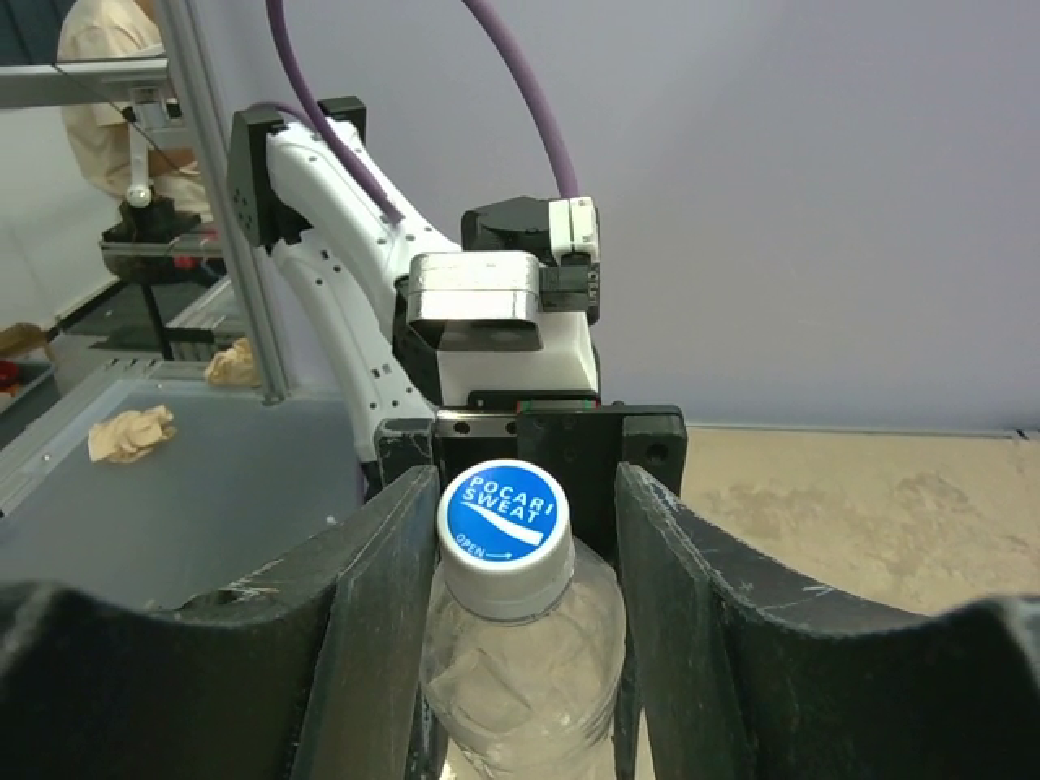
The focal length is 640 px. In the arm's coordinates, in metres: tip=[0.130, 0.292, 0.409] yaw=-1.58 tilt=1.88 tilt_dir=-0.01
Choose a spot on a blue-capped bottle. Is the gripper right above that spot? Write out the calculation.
Blue-capped bottle: pixel (525, 626)
Where the gripper would land: (526, 476)
Error right in the picture ≈ 0.000 m
Error up in the picture ≈ -0.023 m
Picture right, in the arm's axes = (cos(yaw), sin(yaw)) = (cos(-1.58), sin(-1.58)) = (-0.009, -1.000)
Picture up, in the arm's axes = (-sin(yaw), cos(yaw)) = (1.000, -0.009)
Move = error right × picture right + error up × picture up = 0.000 × (-0.009, -1.000) + (-0.023) × (1.000, -0.009) = (-0.023, 0.000) m
New position = tip + move = (0.130, 0.292) + (-0.023, 0.000) = (0.107, 0.292) m
Length of the move = √((-0.023)² + 0.000²) = 0.023 m
Lined up (within 0.02 m)? 0.023 ≥ 0.02, so no
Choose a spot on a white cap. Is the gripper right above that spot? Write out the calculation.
White cap: pixel (504, 512)
Where the gripper would land: (526, 476)
Error right in the picture ≈ -0.004 m
Error up in the picture ≈ -0.013 m
Picture right, in the arm's axes = (cos(yaw), sin(yaw)) = (cos(-1.58), sin(-1.58)) = (-0.009, -1.000)
Picture up, in the arm's axes = (-sin(yaw), cos(yaw)) = (1.000, -0.009)
Move = error right × picture right + error up × picture up = -0.004 × (-0.009, -1.000) + (-0.013) × (1.000, -0.009) = (-0.013, 0.004) m
New position = tip + move = (0.130, 0.292) + (-0.013, 0.004) = (0.117, 0.296) m
Length of the move = √((-0.013)² + 0.004²) = 0.014 m
Lined up (within 0.02 m)? 0.014 < 0.02, so yes
